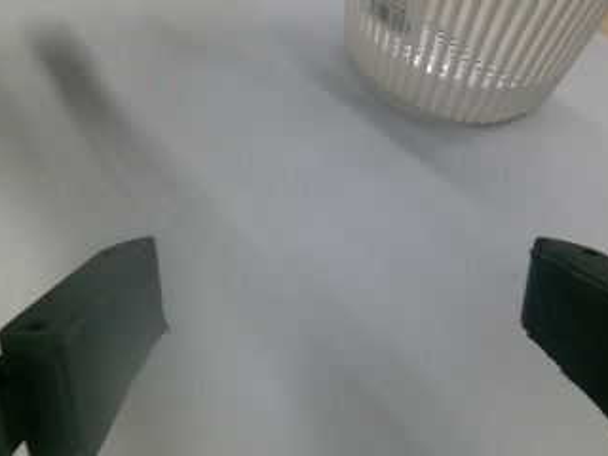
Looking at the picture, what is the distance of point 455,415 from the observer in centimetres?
16.0

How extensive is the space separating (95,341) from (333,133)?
19.9cm

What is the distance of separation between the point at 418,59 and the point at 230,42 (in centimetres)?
14.0

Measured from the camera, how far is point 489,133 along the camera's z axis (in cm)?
24.7

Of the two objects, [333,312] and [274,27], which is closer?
[333,312]

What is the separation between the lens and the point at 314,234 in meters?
0.20

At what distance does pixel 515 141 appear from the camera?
0.24 m

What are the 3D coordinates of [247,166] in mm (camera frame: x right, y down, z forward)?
(-31, -34, 229)

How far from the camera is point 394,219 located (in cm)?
21.1

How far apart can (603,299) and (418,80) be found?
18.9 cm

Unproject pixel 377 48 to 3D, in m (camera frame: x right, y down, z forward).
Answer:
(0.044, -0.107, 0.245)

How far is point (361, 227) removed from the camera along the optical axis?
208 mm

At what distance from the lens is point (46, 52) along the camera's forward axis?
11.15 inches

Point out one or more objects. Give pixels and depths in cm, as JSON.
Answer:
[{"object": "basket", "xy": [474, 52], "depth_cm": 20.7}]

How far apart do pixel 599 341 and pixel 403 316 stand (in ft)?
0.36

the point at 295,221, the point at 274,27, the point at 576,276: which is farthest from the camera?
the point at 274,27

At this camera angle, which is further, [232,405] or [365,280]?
[365,280]

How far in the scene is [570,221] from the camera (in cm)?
21.2
